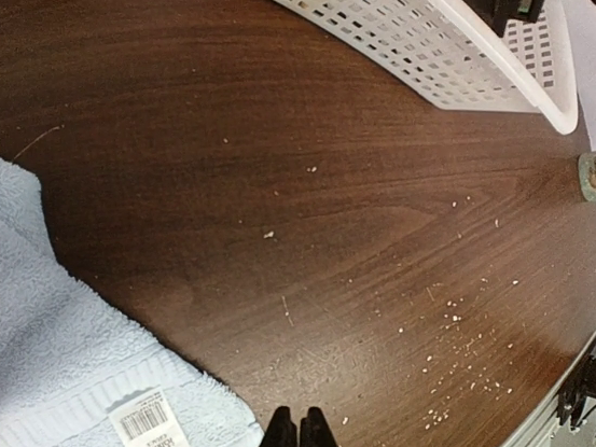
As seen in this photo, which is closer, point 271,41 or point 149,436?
point 149,436

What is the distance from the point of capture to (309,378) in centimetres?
20.2

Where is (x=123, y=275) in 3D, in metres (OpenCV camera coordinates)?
(-0.084, 0.024, 0.159)

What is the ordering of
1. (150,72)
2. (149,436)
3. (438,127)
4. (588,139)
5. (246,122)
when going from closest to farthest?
(149,436), (150,72), (246,122), (438,127), (588,139)

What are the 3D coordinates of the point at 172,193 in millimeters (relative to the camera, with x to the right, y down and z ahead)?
(-62, -15, 173)

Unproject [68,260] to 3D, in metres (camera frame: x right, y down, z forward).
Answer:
(-0.108, 0.017, 0.147)

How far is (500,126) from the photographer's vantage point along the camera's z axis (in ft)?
1.04

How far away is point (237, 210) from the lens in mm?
189

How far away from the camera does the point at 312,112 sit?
21.4cm

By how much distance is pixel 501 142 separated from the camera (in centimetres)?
31.7

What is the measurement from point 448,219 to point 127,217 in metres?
0.23

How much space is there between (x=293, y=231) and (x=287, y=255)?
14mm

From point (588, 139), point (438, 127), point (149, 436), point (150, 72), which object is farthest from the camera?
point (588, 139)

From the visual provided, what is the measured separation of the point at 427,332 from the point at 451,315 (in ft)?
0.10

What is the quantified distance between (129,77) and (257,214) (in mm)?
101

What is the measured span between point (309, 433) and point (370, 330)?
0.512 feet

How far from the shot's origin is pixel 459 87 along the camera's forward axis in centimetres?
21.8

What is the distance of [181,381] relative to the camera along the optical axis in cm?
15.8

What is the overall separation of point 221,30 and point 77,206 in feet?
0.42

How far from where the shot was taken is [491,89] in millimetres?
195

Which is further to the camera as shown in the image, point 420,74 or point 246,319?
point 420,74

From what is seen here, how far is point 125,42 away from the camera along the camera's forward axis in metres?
0.16

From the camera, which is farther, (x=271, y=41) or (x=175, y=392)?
(x=271, y=41)
